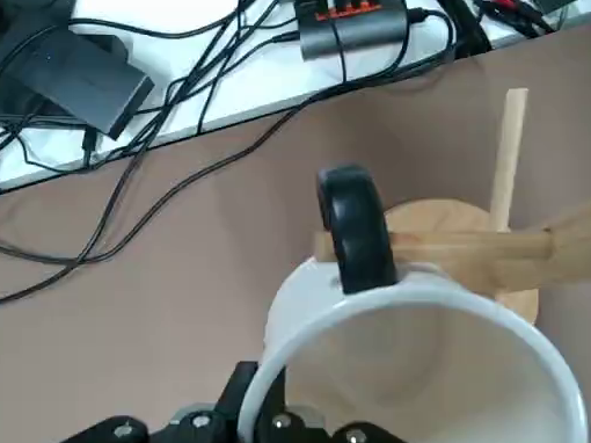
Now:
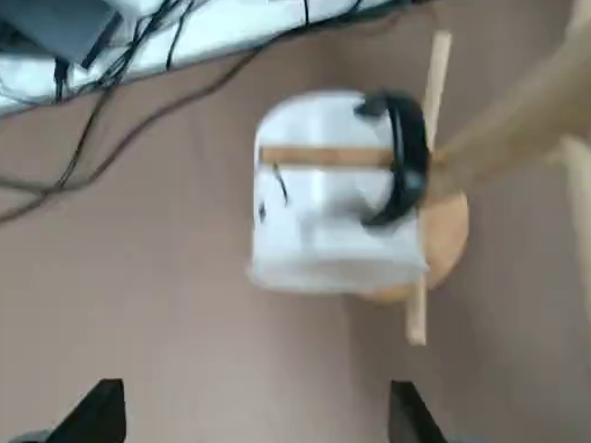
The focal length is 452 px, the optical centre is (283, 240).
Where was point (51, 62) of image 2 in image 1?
[81, 128]
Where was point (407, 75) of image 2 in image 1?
[453, 134]
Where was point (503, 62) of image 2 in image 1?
[561, 115]
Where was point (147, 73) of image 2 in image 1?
[178, 137]
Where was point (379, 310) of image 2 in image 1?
hidden
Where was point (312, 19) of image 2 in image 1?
[349, 77]
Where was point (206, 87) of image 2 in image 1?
[239, 151]
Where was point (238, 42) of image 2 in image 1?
[272, 103]
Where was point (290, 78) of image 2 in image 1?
[327, 139]
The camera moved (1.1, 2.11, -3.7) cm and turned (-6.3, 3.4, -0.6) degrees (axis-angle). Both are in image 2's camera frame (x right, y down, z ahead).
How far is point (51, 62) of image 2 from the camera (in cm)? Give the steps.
In image 1: (81, 128)
Lens distortion: small
With the camera's turn undone = (81, 128) rotated by (6.3, -3.4, 0.6) degrees = (42, 67)
Shift in x = 42 - 51 = -9 px, too small to triangulate
Depth by eye ~ 42.9 cm
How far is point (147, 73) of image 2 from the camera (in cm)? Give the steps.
In image 1: (178, 137)
Lens distortion: small
With the camera's turn undone = (178, 137) rotated by (6.3, -3.4, 0.6) degrees = (147, 80)
Shift in y = 80 - 73 = 7 px, too small to triangulate
Depth by eye ~ 43.2 cm
